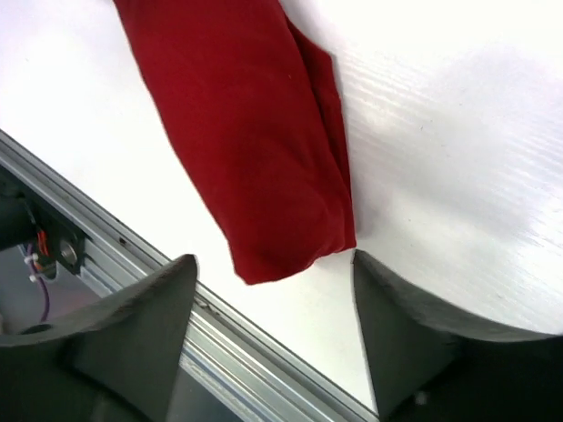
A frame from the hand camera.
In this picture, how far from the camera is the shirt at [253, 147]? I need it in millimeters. approximately 183 millimeters
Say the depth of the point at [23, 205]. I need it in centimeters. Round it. approximately 44 centimeters
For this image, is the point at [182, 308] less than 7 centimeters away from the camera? no
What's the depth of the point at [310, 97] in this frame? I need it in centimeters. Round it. approximately 19 centimeters
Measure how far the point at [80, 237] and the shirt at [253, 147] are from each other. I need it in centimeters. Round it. approximately 32 centimeters
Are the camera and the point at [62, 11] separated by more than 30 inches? no
